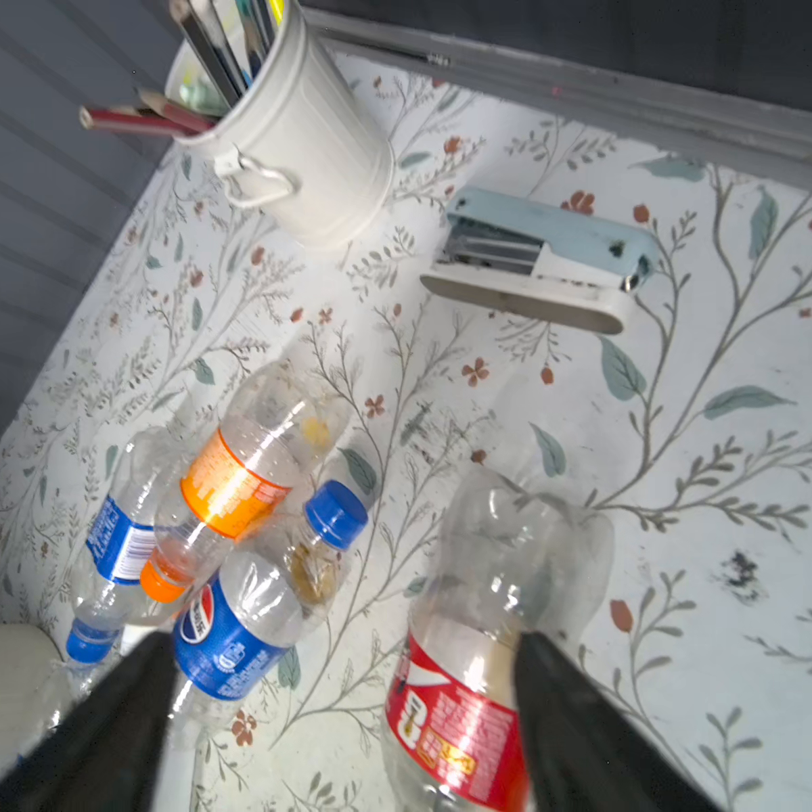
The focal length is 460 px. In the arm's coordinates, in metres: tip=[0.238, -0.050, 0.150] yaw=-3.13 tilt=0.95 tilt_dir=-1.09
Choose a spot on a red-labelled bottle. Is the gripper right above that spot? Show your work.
Red-labelled bottle: at (465, 702)
Going straight down, the gripper lands at: (469, 618)
Gap right in the image ≈ -0.003 m
Gap up in the image ≈ -0.024 m
Image right, in the arm's axes = (cos(yaw), sin(yaw)) = (cos(-3.13), sin(-3.13)) = (-1.000, -0.012)
Image up, in the arm's axes = (-sin(yaw), cos(yaw)) = (0.012, -1.000)
Move = gap right * image right + gap up * image up = -0.003 * (-1.000, -0.012) + (-0.024) * (0.012, -1.000) = (0.003, 0.024) m
New position = tip + move = (0.238, -0.050) + (0.003, 0.024) = (0.241, -0.026) m
Length of the move = sqrt(0.003^2 + 0.024^2) = 0.024 m
Lined up (within 0.02 m)? 0.024 >= 0.02, so no
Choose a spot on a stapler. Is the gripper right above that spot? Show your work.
Stapler: at (536, 259)
Going straight down, the gripper lands at: (469, 618)
Gap right in the image ≈ 0.038 m
Gap up in the image ≈ 0.142 m
Image right, in the arm's axes = (cos(yaw), sin(yaw)) = (cos(-3.13), sin(-3.13)) = (-1.000, -0.012)
Image up, in the arm's axes = (-sin(yaw), cos(yaw)) = (0.012, -1.000)
Move = gap right * image right + gap up * image up = 0.038 * (-1.000, -0.012) + 0.142 * (0.012, -1.000) = (-0.036, -0.142) m
New position = tip + move = (0.238, -0.050) + (-0.036, -0.142) = (0.202, -0.192) m
Length of the move = sqrt((-0.036)^2 + (-0.142)^2) = 0.146 m
Lined up (within 0.02 m)? 0.146 >= 0.02, so no
